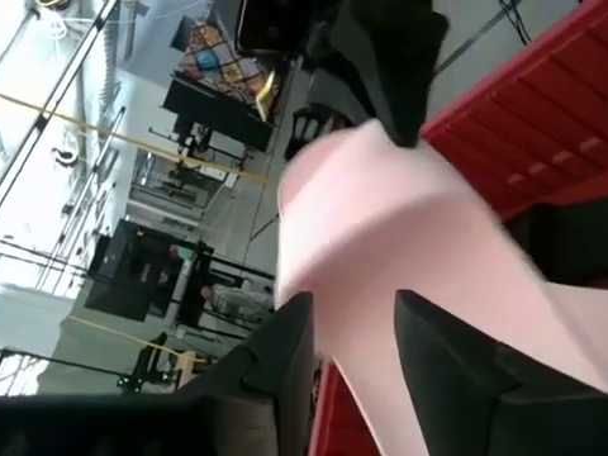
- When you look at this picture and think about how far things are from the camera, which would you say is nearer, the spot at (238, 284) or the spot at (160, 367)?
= spot at (160, 367)
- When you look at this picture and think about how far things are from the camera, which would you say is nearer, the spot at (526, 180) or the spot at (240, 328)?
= spot at (526, 180)
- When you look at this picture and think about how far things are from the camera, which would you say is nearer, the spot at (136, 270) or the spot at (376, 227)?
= spot at (376, 227)
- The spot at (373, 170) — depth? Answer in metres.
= 0.18
